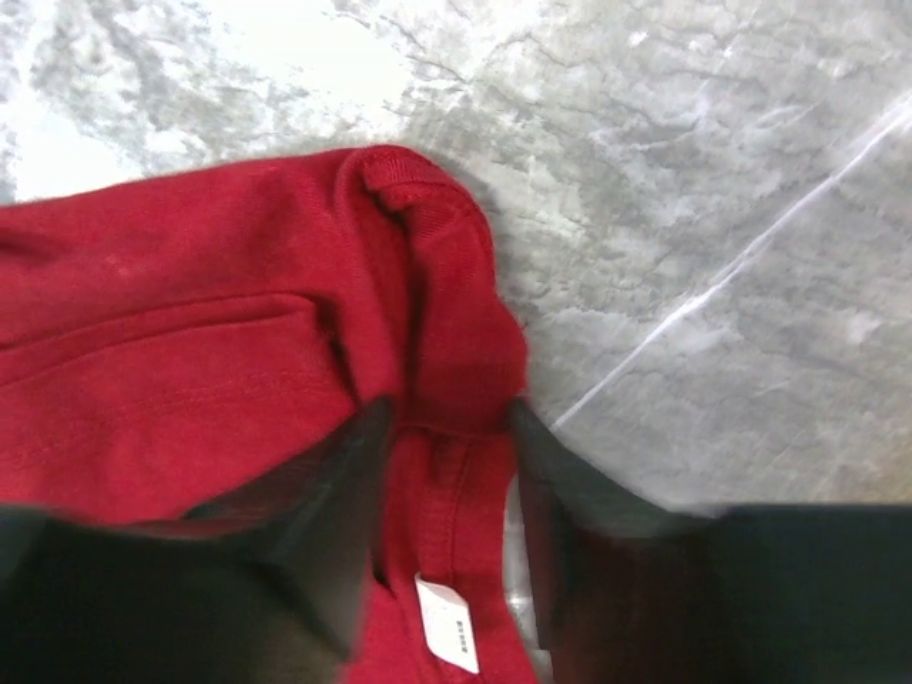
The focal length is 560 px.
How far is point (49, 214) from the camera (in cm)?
13.5
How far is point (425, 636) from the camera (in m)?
0.176
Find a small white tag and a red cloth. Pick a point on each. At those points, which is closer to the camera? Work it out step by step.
Small white tag: pixel (448, 634), depth: about 17.2 cm
Red cloth: pixel (201, 319), depth: about 14.0 cm
Depths: 14.0 < 17.2
Answer: red cloth
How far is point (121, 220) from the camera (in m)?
0.132
